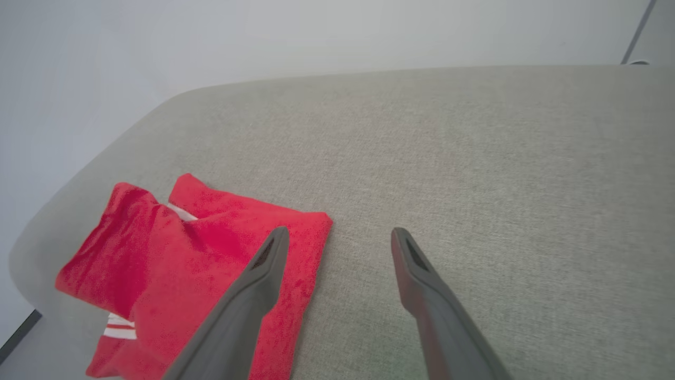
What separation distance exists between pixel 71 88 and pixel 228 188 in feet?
2.99

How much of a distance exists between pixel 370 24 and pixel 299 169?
0.45 metres

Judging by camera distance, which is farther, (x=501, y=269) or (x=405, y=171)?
(x=405, y=171)

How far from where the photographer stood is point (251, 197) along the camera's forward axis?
0.926 ft

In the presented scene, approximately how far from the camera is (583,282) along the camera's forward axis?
0.519ft

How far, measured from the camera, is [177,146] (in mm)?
408

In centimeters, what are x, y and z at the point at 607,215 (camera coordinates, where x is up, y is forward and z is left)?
(-2.0, 17.9, -19.4)

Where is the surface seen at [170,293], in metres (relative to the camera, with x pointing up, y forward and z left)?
(-0.080, 0.194, 0.127)

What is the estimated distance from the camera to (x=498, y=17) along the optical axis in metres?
0.47

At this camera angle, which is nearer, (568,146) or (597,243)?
(597,243)

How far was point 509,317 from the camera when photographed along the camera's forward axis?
159mm

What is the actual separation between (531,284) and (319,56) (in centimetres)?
65.1

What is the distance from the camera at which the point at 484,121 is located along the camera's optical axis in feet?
0.88

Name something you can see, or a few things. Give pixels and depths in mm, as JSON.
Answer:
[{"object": "garment", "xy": [179, 263], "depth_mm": 208}]

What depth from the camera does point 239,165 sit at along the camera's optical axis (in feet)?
1.07

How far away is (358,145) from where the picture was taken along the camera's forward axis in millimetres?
290

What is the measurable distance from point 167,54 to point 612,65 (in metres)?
1.08

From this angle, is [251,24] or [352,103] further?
[251,24]
